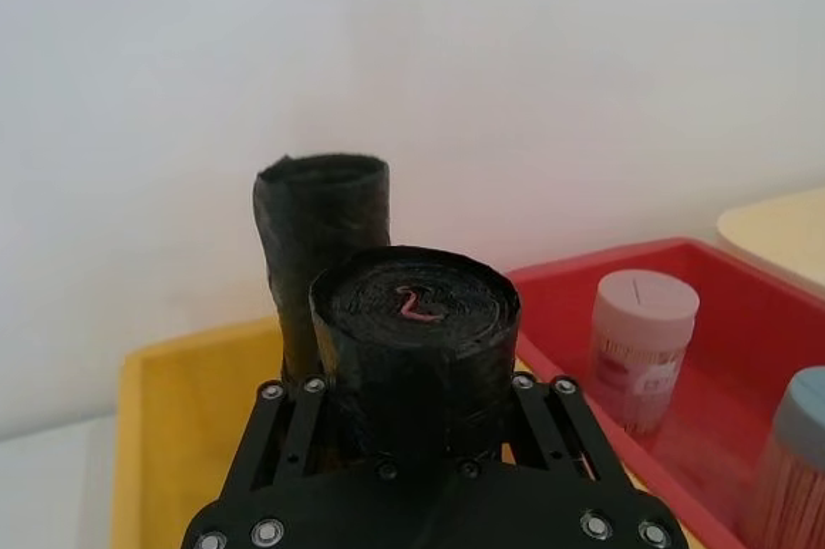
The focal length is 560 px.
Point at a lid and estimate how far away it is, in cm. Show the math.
Position in the image: (812, 425)
Edges: (812, 367), (812, 467)
Size in the image = 467 - 367 = 100 px
Physical size ~ 4.2 cm
Distance from the camera = focal length * physical size / size in the image = 560 * 4.2 / 100 = 23.5 cm
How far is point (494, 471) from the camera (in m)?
0.118
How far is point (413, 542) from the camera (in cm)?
10.2
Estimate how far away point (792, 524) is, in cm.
23.7
